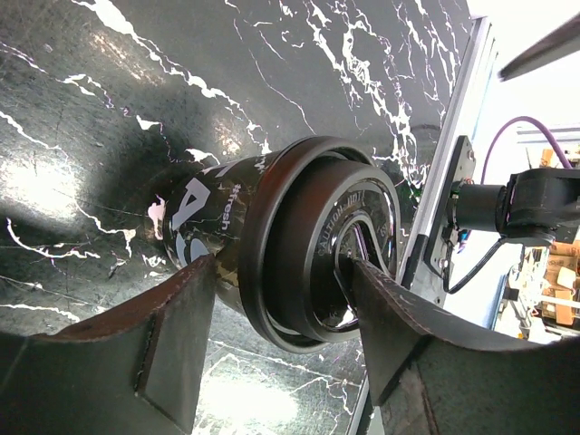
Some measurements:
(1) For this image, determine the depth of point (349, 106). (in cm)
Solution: 31.0 cm.
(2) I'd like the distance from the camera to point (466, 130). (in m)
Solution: 0.524 m.
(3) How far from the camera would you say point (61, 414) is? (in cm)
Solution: 5.1 cm.
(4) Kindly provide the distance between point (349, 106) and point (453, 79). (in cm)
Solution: 25.5 cm.
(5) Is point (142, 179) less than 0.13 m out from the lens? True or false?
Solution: False.
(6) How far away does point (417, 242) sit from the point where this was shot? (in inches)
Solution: 17.5 in.
